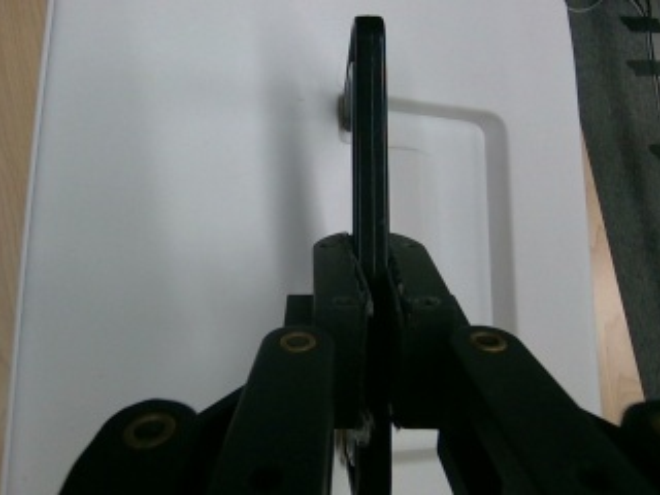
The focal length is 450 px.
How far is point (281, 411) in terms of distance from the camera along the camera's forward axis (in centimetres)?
5.8

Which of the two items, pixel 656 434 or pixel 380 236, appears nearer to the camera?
pixel 656 434

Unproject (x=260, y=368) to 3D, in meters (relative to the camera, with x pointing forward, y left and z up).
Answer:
(0.066, 0.010, -0.018)

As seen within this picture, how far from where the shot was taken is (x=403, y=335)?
7.8 cm

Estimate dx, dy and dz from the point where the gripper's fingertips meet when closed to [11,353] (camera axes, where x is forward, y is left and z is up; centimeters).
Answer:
(15.4, 20.0, -5.7)

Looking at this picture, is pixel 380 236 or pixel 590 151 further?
pixel 590 151

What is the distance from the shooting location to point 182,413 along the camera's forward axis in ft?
0.197

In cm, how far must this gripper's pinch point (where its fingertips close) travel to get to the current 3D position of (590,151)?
136.0

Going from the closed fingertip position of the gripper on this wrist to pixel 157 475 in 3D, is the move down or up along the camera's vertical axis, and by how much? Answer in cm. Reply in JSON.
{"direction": "down", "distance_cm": 1.9}

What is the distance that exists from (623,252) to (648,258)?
9.0 centimetres

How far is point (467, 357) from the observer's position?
0.225 ft

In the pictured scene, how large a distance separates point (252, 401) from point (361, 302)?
0.092ft

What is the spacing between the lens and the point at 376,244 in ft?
0.310

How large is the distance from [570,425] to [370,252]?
5.0 cm

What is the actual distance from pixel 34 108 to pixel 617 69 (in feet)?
4.945

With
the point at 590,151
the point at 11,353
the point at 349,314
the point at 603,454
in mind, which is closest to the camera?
the point at 603,454

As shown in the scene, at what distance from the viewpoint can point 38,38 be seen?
0.289m

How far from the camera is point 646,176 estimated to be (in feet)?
4.222

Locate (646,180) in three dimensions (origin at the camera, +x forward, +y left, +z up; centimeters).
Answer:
(128.5, -91.3, 19.4)

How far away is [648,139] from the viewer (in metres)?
1.305

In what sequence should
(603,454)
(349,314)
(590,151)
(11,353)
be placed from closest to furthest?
(603,454)
(349,314)
(11,353)
(590,151)

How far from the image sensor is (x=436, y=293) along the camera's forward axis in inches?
3.23

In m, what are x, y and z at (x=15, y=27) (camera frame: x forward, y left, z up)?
(0.285, 0.202, 0.141)

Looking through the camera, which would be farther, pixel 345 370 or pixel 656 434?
pixel 345 370

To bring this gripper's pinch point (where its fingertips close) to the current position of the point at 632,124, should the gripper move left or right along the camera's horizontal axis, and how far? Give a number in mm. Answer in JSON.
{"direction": "right", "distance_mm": 868}

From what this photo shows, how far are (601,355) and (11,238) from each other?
452 millimetres
